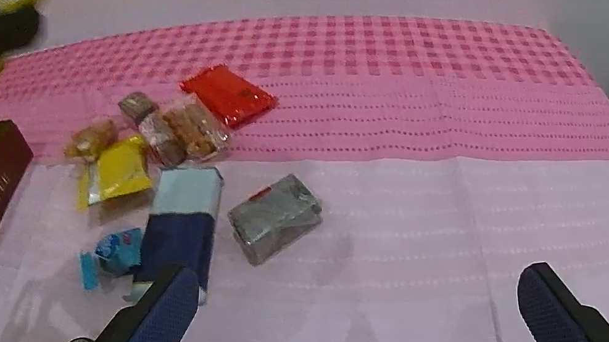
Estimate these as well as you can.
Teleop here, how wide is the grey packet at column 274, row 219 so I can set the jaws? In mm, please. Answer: Around 44 mm across.
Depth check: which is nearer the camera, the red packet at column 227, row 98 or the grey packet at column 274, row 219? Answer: Looks like the grey packet.
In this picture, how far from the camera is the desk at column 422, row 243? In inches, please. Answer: Roughly 10.7 in from the viewpoint.
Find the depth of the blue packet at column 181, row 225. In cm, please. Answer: 25.8 cm or so.
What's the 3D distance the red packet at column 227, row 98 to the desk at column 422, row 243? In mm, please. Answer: Close to 241 mm.
